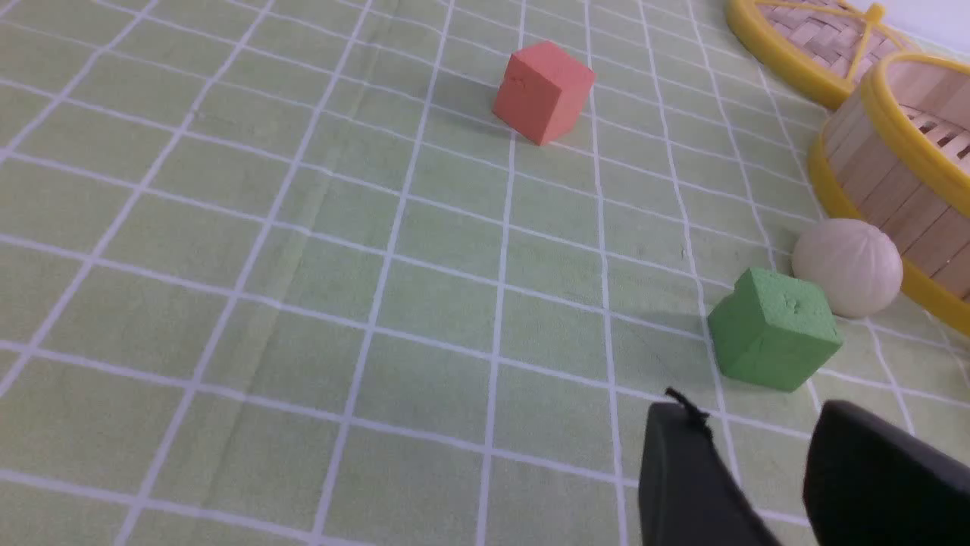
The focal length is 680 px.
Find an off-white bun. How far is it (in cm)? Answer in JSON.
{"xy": [846, 267], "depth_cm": 33.0}
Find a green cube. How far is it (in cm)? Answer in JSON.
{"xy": [772, 329], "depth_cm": 26.8}
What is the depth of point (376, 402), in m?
0.231
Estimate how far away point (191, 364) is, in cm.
22.0
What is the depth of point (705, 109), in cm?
44.9
